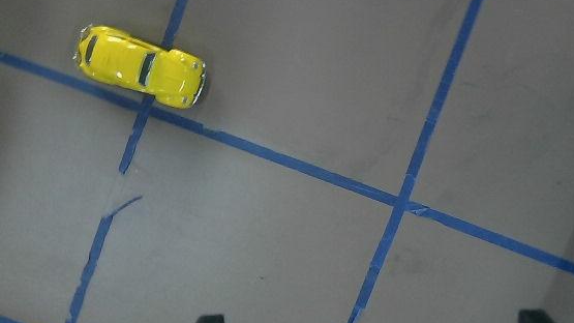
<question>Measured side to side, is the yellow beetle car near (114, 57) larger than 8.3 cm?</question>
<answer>no</answer>
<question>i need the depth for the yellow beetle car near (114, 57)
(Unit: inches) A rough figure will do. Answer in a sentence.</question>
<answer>The yellow beetle car near (114, 57) is at a depth of 16 in.</answer>
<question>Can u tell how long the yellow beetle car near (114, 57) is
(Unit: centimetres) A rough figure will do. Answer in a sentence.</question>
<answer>Physically, the yellow beetle car near (114, 57) is about 11 cm in length.</answer>
